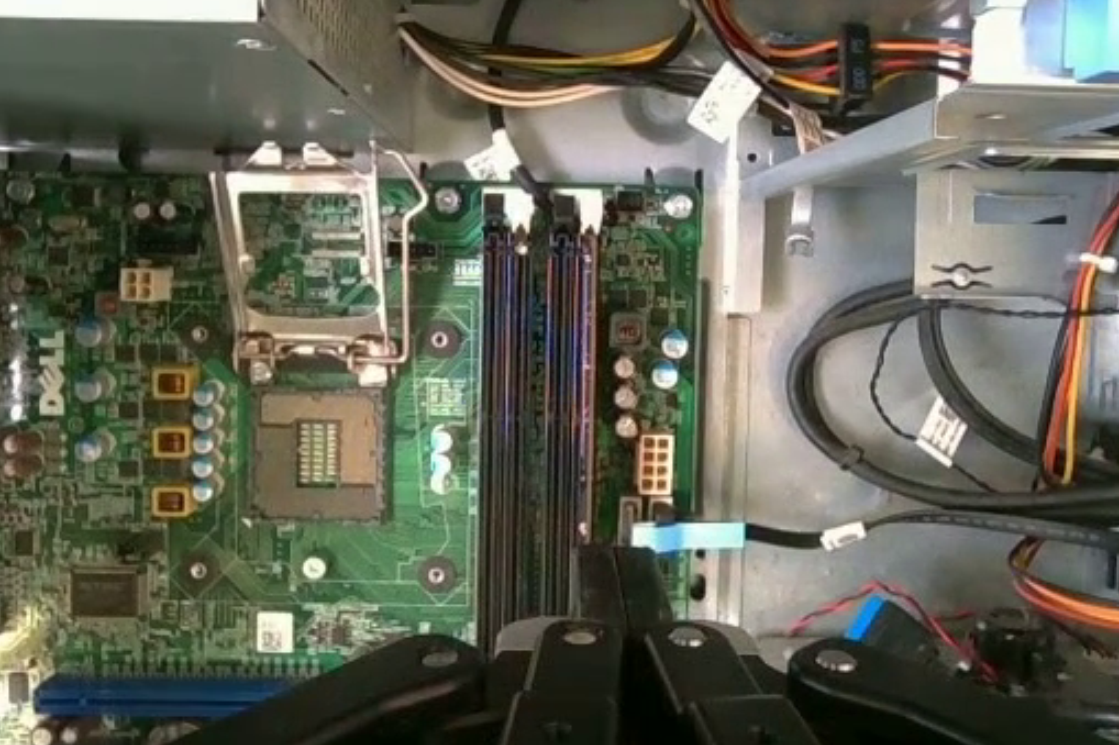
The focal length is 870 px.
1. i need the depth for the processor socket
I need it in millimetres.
271mm.
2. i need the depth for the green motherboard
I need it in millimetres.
270mm.
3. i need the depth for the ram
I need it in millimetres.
267mm.
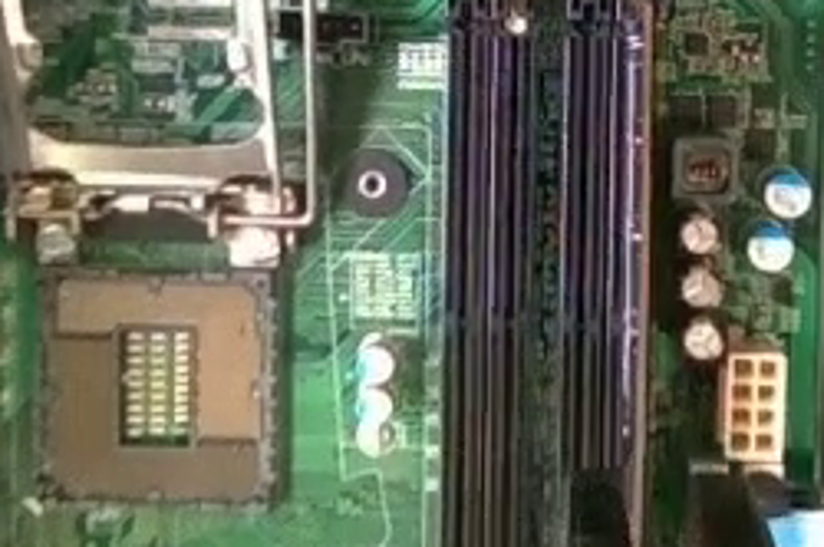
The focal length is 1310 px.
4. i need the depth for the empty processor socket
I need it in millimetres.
230mm.
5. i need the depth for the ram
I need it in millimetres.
226mm.
